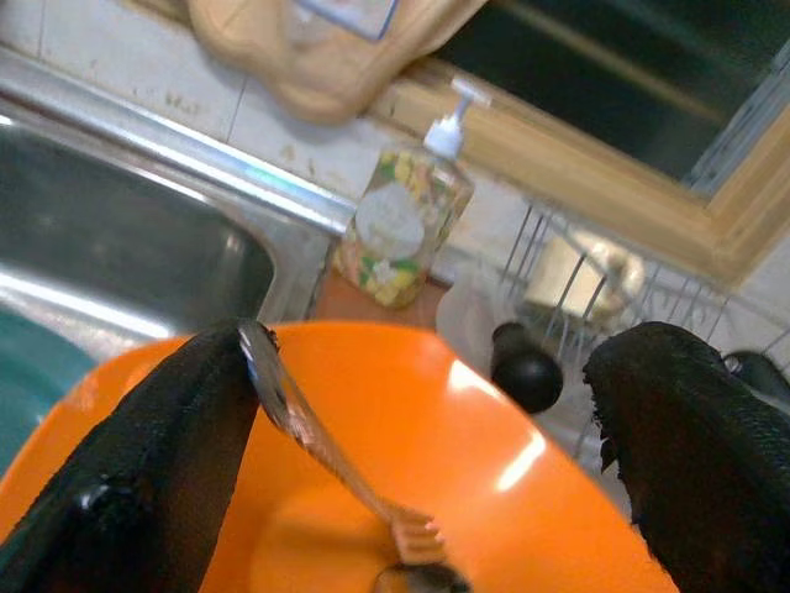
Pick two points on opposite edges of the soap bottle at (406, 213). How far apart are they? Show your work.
True span: about 18.3 cm
Edge pixels: (367, 292), (470, 86)
Span in pixels = sqrt((470 - 367)^2 + (292 - 86)^2) = 230 px
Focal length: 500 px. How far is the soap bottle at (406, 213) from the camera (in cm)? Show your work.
Depth = focal length * true span / span in pixels = 500 * 18.3 / 230 = 39.8 cm
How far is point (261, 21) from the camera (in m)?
0.447
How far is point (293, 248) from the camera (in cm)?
43.3
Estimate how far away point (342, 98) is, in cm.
47.4
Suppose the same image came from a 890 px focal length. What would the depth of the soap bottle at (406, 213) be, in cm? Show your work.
Depth = focal length * true span / span in pixels = 890 * 18.3 / 230 = 70.8 cm
